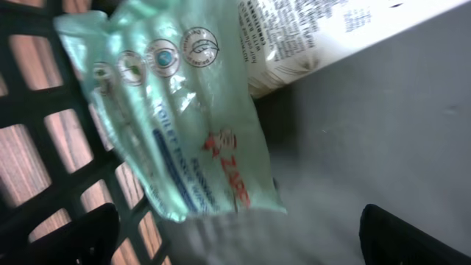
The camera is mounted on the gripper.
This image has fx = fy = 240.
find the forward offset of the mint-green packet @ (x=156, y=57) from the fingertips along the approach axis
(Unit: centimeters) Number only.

2.6

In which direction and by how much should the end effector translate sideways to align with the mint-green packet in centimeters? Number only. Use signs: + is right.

-3.1

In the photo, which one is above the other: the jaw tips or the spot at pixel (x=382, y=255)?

the jaw tips

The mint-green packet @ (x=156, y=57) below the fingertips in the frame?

no

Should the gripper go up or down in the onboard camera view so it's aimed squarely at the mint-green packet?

up

